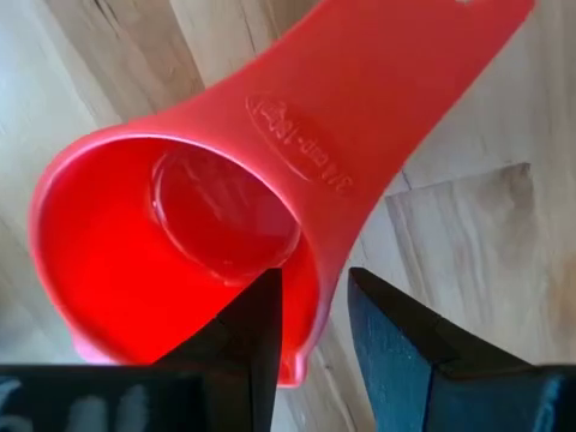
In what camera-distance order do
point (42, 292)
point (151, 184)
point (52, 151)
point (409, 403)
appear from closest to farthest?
point (409, 403)
point (151, 184)
point (52, 151)
point (42, 292)

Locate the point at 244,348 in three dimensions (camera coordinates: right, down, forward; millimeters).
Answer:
(-7, 21, 62)

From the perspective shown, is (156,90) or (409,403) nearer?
(409,403)

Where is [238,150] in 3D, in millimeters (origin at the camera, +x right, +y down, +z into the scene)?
(-10, -13, 77)

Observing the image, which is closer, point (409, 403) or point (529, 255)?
point (409, 403)

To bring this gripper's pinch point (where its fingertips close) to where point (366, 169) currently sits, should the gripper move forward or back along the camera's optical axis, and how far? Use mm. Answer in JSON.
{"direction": "back", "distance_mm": 24}

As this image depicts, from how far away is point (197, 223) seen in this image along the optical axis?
0.441ft

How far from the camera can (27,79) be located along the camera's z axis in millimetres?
135

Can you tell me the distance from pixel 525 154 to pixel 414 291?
0.195 feet

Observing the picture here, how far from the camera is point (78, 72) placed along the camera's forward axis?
131 millimetres

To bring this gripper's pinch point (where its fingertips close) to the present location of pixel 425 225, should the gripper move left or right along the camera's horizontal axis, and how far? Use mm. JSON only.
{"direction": "right", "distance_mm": 38}

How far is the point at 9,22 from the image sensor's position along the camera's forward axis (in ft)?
0.417

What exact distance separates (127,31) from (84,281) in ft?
0.258

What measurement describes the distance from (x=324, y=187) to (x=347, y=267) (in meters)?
0.070

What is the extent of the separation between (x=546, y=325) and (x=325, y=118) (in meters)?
0.121

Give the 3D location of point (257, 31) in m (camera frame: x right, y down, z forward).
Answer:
(-0.009, -0.055, 0.115)

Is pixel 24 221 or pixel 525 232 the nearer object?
pixel 525 232

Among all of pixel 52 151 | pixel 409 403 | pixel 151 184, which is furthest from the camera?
pixel 52 151

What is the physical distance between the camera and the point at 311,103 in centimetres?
8.1

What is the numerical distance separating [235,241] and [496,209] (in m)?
0.087

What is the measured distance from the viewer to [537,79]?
0.108 metres

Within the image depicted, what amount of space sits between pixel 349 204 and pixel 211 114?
0.035 meters

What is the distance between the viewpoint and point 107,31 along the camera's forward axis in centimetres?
12.3

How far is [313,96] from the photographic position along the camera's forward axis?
8.1 cm

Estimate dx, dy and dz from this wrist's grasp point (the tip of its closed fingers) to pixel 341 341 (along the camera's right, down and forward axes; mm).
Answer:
(13, 32, 52)

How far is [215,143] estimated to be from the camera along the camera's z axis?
0.255 feet

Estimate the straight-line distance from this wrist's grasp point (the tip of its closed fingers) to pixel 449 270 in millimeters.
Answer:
56
